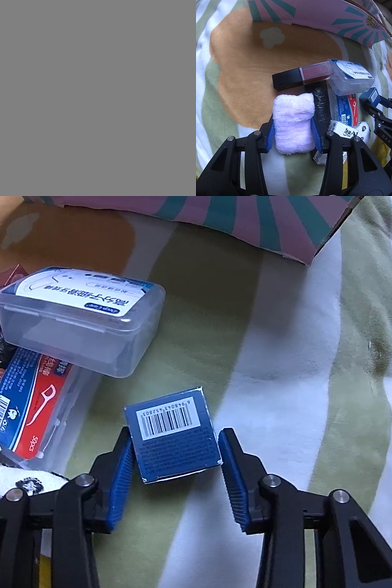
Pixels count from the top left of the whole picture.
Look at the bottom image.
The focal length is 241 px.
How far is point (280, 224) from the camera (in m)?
0.126
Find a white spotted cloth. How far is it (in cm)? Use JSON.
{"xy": [27, 482], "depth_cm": 9.0}
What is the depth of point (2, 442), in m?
0.104
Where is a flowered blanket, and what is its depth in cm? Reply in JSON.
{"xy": [293, 341], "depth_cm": 14.3}
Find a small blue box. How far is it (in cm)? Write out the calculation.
Location: (176, 435)
Endpoints: (162, 397), (182, 476)
Span in pixels = √((182 - 162)² + (476 - 397)²) = 81 px
Actual span ≈ 3.7 cm
Depth = focal length × actual span / span in pixels = 241 × 3.7 / 81 = 11.0 cm
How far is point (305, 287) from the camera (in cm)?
15.0
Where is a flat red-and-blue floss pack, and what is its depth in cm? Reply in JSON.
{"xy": [31, 404], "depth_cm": 11.2}
